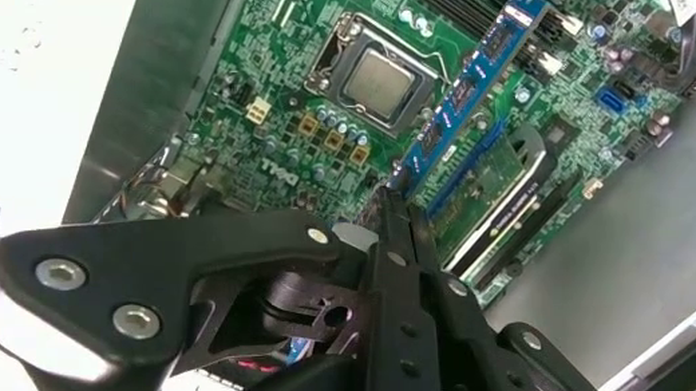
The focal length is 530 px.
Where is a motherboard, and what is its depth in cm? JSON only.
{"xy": [359, 35], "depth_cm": 29.9}
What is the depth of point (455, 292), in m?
0.13
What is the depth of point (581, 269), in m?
0.33
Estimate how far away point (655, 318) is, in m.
0.24
